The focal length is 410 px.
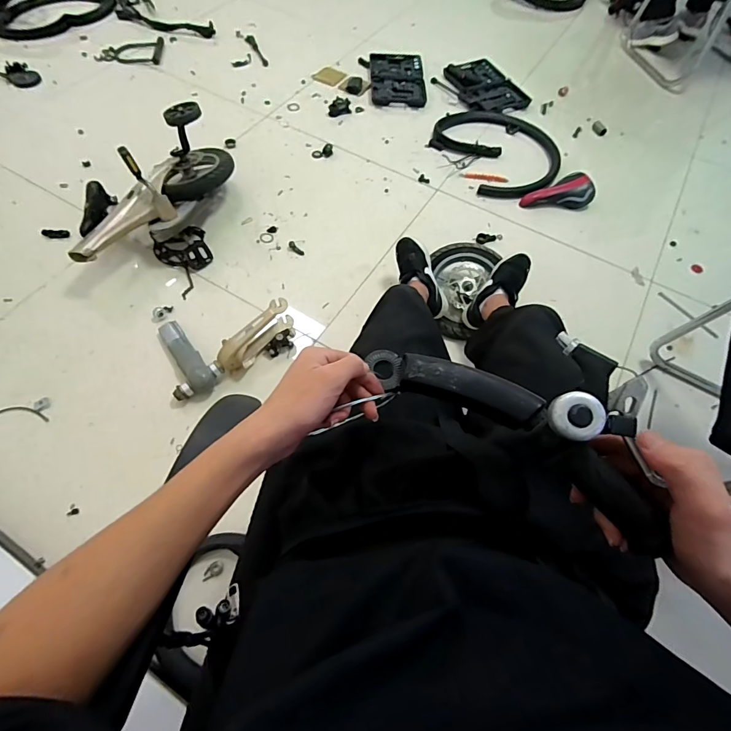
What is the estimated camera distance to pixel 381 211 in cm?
141.4

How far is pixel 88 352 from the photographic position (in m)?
1.103

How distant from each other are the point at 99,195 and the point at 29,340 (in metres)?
0.492

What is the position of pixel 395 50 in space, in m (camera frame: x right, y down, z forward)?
(0.139, -1.442, 1.865)

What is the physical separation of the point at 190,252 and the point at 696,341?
1595mm

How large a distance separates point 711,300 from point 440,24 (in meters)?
1.811

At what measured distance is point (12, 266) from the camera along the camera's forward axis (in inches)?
48.99

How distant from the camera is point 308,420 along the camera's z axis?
317 mm

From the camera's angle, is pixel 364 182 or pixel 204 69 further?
pixel 204 69

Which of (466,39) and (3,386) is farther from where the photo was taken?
(466,39)

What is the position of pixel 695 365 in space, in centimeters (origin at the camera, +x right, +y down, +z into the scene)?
(106.1, 0.1, 131.1)

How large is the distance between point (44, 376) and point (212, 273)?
520 millimetres

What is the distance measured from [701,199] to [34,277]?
2.237 m

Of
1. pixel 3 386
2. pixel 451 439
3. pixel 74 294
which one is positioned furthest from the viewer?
pixel 74 294

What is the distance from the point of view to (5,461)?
0.964 metres

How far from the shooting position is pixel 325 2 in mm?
2069

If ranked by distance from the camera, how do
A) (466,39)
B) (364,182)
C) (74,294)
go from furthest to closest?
(466,39) → (364,182) → (74,294)

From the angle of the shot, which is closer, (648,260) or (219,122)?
(648,260)

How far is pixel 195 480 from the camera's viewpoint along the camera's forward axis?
28.5 centimetres

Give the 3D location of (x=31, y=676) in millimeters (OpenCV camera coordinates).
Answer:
(-176, 164, 215)

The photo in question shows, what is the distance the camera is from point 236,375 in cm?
111.0

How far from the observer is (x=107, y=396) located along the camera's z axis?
1.052 meters

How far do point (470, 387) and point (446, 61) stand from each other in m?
2.063
